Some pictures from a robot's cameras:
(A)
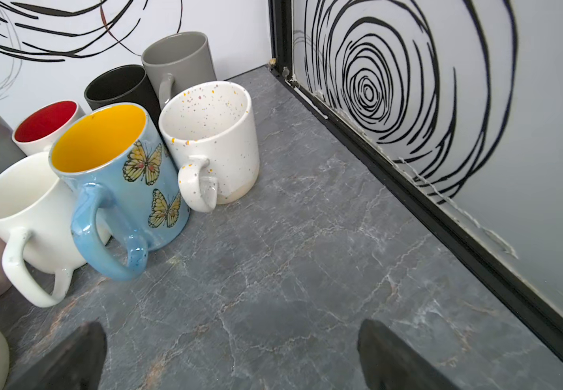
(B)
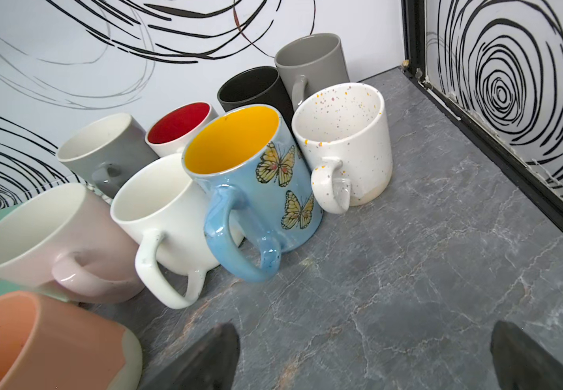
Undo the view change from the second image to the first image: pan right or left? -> left
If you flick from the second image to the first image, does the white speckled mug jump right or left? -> left
